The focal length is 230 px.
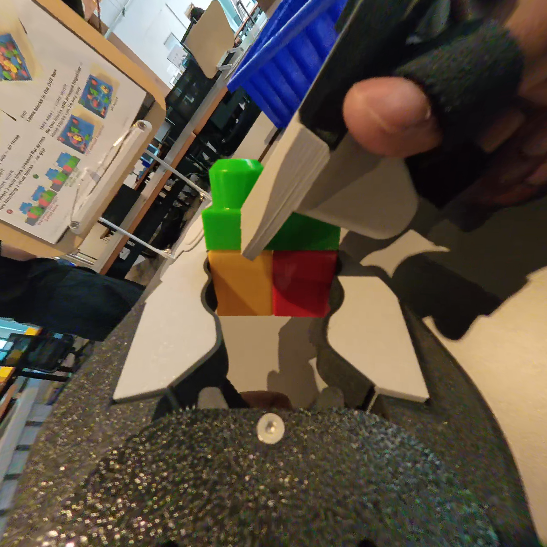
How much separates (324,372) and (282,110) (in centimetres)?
40.2

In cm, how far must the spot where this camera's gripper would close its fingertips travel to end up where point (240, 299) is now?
3.7

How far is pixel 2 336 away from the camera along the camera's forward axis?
432.1cm

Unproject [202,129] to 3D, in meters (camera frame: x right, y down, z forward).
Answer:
(-0.490, -0.999, 1.588)

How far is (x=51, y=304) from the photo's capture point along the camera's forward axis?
1.058m

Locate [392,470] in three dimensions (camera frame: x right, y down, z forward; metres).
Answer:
(0.022, 0.037, 0.043)

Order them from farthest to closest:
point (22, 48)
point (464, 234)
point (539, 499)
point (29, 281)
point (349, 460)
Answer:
point (29, 281) → point (22, 48) → point (464, 234) → point (539, 499) → point (349, 460)

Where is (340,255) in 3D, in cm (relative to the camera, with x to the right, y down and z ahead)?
(3.4, -0.9, 11.7)

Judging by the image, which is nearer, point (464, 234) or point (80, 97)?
point (464, 234)

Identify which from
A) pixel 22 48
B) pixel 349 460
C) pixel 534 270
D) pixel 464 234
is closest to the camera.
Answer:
pixel 349 460

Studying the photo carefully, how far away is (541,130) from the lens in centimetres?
8.2

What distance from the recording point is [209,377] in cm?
7.1

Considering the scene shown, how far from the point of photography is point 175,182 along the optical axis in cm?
147.8

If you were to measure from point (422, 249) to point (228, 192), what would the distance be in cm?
12.1

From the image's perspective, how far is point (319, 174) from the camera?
74mm

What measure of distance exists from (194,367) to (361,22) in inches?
3.79

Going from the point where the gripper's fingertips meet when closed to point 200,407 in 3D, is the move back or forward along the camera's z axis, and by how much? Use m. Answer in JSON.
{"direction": "back", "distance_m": 0.087}

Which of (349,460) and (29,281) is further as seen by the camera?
(29,281)

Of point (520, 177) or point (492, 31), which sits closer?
point (492, 31)

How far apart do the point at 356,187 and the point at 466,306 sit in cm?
8.7

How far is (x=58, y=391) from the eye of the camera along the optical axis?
3809 mm

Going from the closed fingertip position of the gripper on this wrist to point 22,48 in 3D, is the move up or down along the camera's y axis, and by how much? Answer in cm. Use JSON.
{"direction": "up", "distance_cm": 29.3}

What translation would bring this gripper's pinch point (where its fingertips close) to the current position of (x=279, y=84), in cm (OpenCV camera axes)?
(0.9, -24.7, 17.1)

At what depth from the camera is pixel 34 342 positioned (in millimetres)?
3070

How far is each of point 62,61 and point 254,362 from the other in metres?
0.485

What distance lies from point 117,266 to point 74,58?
52.80 inches

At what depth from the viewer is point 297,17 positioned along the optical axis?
0.714 ft
